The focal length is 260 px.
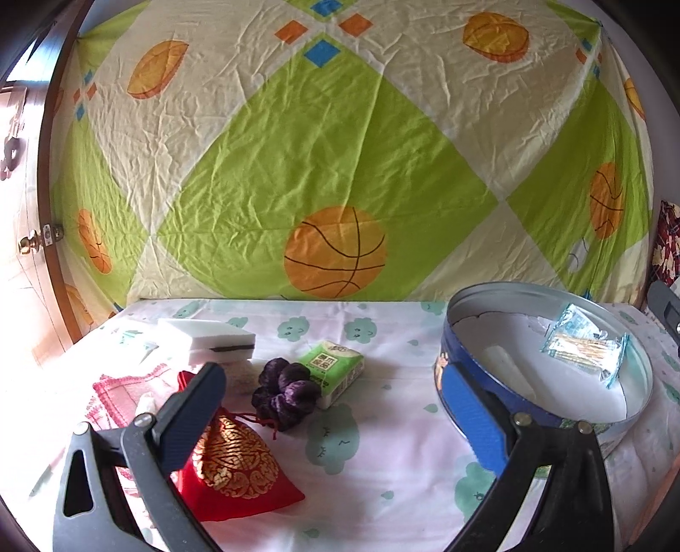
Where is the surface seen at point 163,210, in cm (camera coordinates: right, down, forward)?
(-27.7, -13.1, 34.8)

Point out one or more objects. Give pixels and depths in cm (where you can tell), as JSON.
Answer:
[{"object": "tin", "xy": [548, 408]}, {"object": "red pouch", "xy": [238, 463], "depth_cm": 11.9}]

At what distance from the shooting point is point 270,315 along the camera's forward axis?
1.292ft

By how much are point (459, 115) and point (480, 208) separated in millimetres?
136

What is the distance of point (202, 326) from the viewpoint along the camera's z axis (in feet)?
0.706

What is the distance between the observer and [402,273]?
1.261 feet

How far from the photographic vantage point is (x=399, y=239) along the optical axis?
34.9 cm

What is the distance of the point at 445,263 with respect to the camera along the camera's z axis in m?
0.374

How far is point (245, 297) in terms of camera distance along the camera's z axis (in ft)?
1.401

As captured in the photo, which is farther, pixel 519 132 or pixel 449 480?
pixel 519 132

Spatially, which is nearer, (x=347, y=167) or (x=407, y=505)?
(x=407, y=505)

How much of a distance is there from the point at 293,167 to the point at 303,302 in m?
0.211

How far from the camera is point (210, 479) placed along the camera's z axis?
0.336 ft

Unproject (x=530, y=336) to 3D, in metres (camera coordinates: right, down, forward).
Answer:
(0.272, 0.063, 0.278)

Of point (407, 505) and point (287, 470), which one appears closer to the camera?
point (407, 505)

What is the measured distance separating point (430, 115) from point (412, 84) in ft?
0.163

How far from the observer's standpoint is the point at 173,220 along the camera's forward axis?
1.161 ft

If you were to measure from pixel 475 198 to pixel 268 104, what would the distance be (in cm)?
31.2
